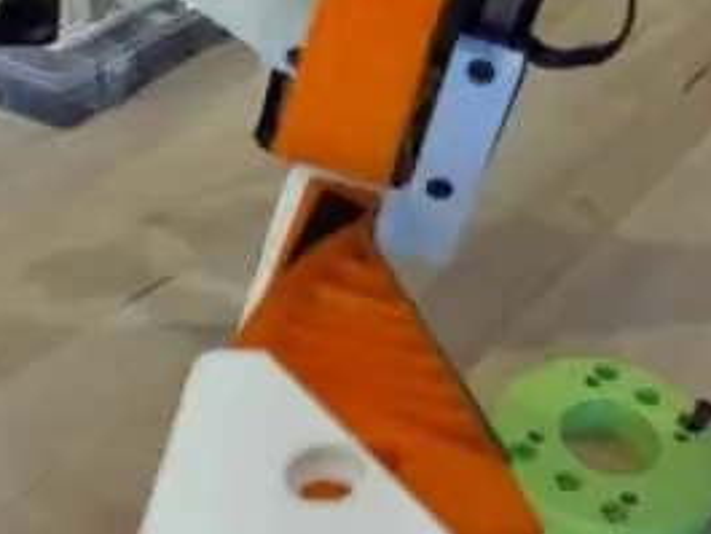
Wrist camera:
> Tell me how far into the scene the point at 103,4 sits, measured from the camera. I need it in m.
0.547
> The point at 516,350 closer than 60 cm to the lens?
Yes
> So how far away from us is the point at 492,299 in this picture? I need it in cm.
43.5
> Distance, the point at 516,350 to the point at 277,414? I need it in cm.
30.2
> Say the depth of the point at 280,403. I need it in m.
0.118
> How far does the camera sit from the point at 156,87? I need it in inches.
22.2
